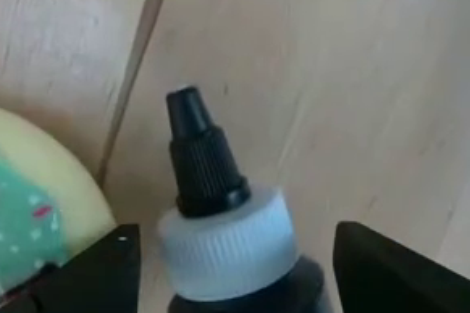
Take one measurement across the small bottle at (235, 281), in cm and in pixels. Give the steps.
Physical size ≈ 2.8 cm
Edges: (174, 298), (314, 261)
Apparent size = √((314 − 174)² + (298 − 261)²) = 145 px
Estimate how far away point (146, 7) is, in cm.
11.7
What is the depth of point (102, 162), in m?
0.123
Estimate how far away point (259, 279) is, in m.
0.093
